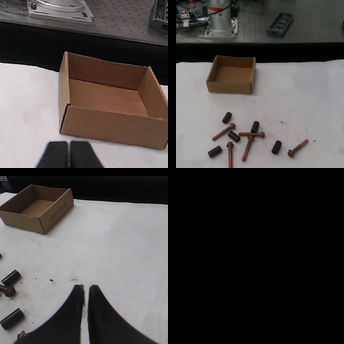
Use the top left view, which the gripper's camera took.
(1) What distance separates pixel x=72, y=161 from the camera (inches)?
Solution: 4.0 inches
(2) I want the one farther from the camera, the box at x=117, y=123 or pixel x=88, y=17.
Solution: pixel x=88, y=17
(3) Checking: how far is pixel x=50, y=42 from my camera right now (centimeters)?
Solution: 66.2 centimeters
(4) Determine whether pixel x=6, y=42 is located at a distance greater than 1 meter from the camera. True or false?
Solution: false
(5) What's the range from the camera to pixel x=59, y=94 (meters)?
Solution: 0.551 meters
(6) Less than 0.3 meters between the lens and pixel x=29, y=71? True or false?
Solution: false
